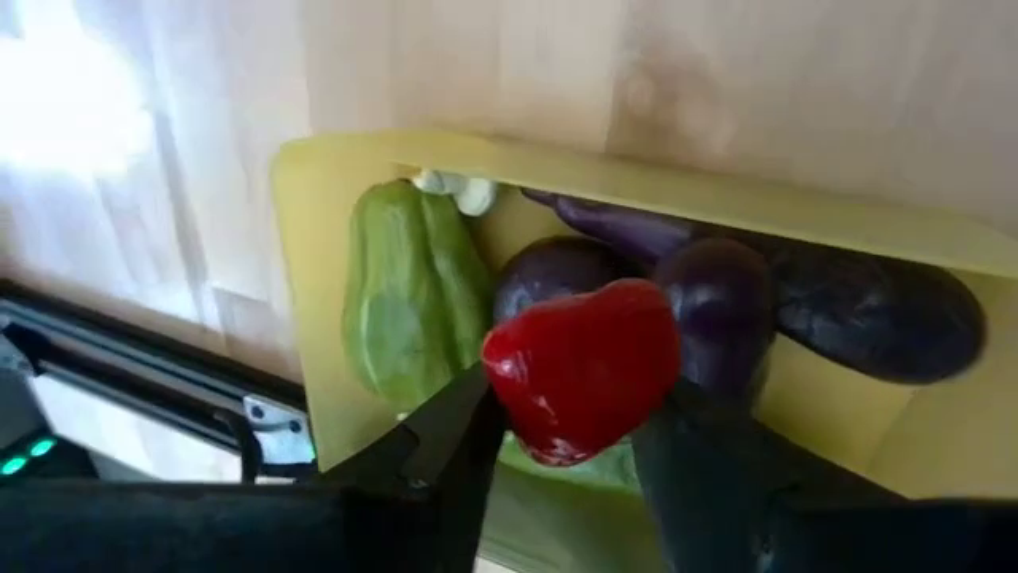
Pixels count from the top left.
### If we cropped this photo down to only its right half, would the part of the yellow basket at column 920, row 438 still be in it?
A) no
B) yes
B) yes

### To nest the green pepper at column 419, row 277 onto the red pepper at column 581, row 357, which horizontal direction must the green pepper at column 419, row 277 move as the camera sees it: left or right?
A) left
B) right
B) right

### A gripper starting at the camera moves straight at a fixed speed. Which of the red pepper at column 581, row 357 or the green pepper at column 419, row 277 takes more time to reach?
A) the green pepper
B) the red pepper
A) the green pepper

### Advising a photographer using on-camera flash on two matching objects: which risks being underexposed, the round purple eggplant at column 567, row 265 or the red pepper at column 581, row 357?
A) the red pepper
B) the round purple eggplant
B) the round purple eggplant

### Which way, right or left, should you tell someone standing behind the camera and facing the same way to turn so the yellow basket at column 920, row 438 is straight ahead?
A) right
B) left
A) right

